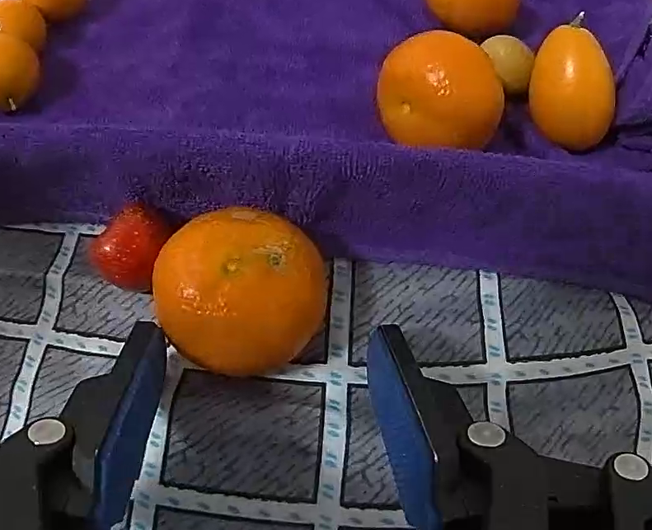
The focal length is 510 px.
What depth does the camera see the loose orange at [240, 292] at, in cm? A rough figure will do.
The camera is separated from the loose orange at [240, 292] by 11cm.
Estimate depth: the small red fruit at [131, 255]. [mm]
The depth of the small red fruit at [131, 255] is 123mm.
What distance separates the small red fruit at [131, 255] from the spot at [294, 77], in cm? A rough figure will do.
The distance separating the small red fruit at [131, 255] and the spot at [294, 77] is roughly 10cm.
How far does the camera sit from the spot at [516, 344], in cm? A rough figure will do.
From where the picture was taken, the spot at [516, 344] is about 13cm away.
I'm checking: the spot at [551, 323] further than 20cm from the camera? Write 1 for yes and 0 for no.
0
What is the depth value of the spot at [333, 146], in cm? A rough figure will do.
Looking through the camera, the spot at [333, 146] is about 12cm away.
